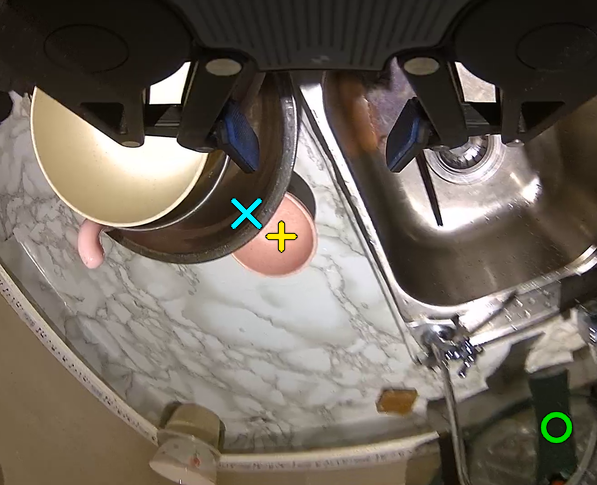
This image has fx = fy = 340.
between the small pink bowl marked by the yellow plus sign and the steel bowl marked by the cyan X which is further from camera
the small pink bowl

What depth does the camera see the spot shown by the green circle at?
22.1 cm

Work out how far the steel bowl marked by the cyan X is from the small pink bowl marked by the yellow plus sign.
5.9 cm

